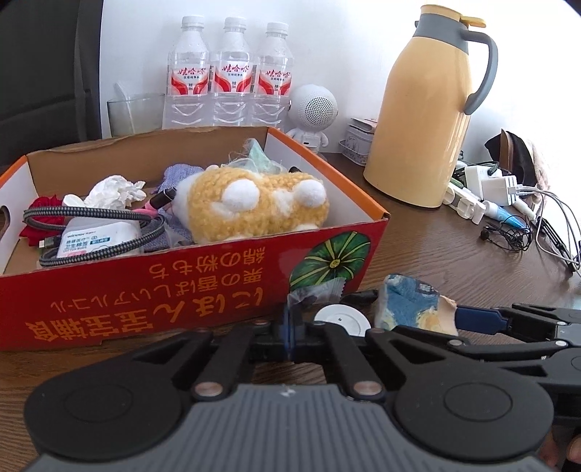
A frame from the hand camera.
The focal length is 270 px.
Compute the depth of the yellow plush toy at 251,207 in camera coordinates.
It's roughly 15.8 centimeters from the lens.

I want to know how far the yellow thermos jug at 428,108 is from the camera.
About 29.2 centimeters from the camera.

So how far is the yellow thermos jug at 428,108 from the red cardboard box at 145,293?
The distance is about 36.8 centimeters.

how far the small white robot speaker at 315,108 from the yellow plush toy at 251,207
29.2 centimeters or so.

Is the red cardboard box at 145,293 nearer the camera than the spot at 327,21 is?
Yes.

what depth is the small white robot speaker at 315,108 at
Looks like 37.7 centimeters.

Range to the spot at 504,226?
About 38.2 centimeters from the camera.

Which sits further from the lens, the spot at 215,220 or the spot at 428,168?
The spot at 428,168.

